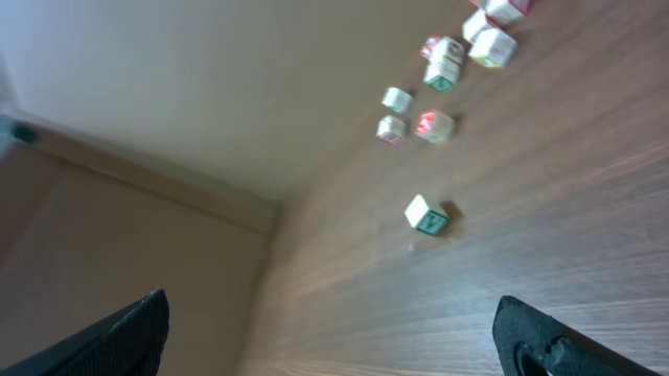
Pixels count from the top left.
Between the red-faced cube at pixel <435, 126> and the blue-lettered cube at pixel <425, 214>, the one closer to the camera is the blue-lettered cube.
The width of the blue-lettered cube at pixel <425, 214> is 0.04 meters.
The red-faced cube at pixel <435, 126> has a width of 0.04 meters.
